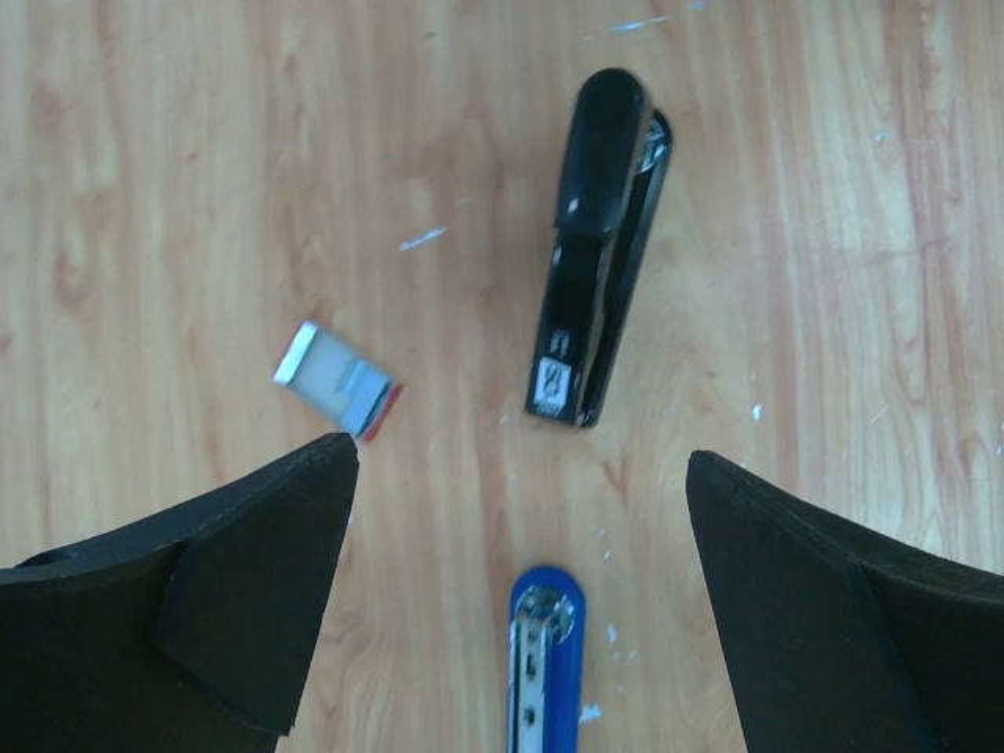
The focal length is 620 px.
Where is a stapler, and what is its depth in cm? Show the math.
Position in the image: (618, 148)
Endpoints: (558, 419), (634, 77)
Apparent span = √((634 − 558)² + (419 − 77)²) = 350 px
Real span ≈ 13.9 cm
Distance from the camera = focal length × real span ÷ apparent span = 620 × 13.9 ÷ 350 = 24.6 cm
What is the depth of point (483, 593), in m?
0.314
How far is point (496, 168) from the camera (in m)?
0.311
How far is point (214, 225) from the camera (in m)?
0.366
